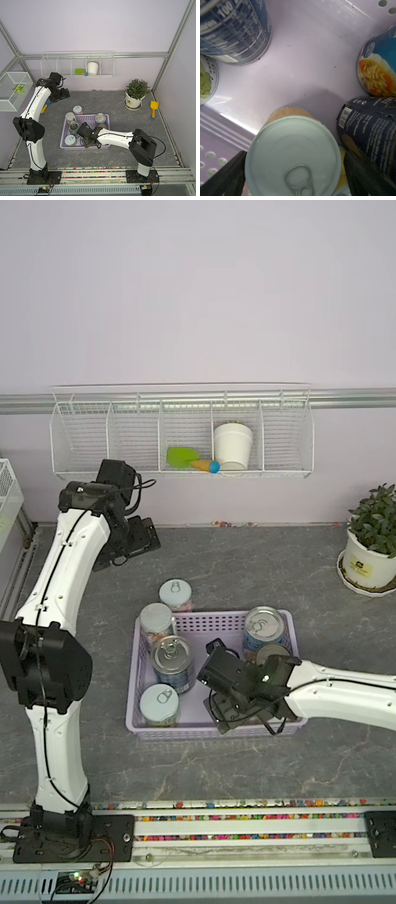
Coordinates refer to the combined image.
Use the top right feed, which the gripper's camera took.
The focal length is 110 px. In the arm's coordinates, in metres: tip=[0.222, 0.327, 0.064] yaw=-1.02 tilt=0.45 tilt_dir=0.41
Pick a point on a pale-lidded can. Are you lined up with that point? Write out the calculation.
Pale-lidded can: at (293, 152)
Spot straight below the gripper: (295, 158)
Offset right in the image: about -0.003 m
Offset up in the image: about 0.012 m
Image right, in the arm's axes = (cos(yaw), sin(yaw)) = (cos(-1.02), sin(-1.02)) = (0.523, -0.852)
Image up, in the arm's axes = (-sin(yaw), cos(yaw)) = (0.852, 0.523)
Move = offset right * image right + offset up * image up = -0.003 * (0.523, -0.852) + 0.012 * (0.852, 0.523) = (0.009, 0.009) m
Target = tip + move = (0.222, 0.327) + (0.009, 0.009) = (0.231, 0.336) m
Length of the move = sqrt(0.009^2 + 0.009^2) = 0.013 m
Lined up (within 0.02 m)? 0.013 < 0.02, so yes
